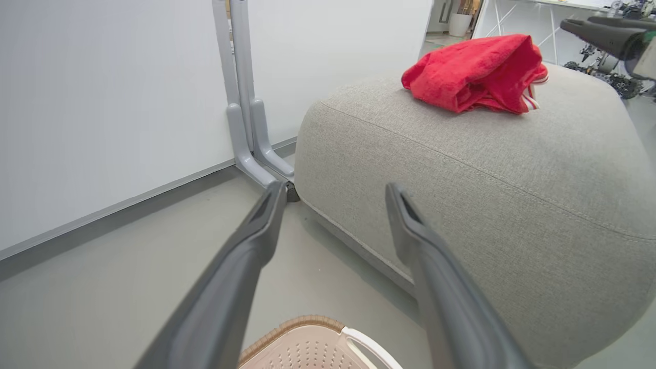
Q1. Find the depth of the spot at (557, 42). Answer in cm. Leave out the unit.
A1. 262.2

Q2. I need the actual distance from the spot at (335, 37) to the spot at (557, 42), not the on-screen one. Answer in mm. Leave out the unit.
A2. 3267

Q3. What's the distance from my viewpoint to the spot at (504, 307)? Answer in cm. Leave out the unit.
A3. 30.8

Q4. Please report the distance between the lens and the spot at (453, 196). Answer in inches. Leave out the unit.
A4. 12.4

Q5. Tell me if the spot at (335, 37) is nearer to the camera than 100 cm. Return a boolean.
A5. true

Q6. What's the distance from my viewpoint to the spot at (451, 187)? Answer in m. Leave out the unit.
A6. 0.317

